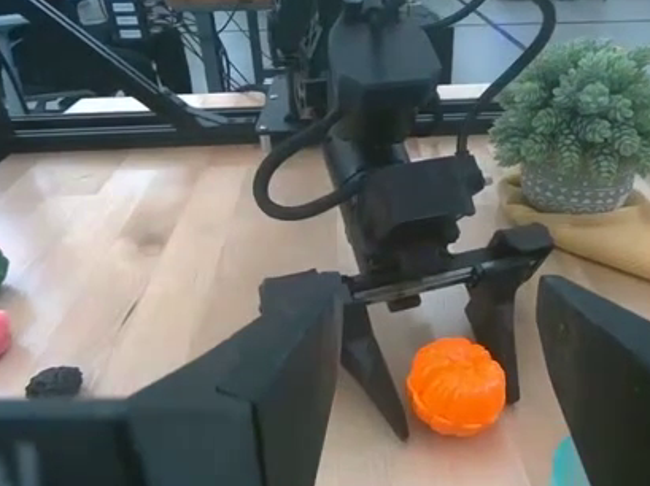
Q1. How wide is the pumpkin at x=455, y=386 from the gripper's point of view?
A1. It measures about 5.2 cm.

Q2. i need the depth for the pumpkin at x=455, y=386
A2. Its depth is about 26.1 cm.

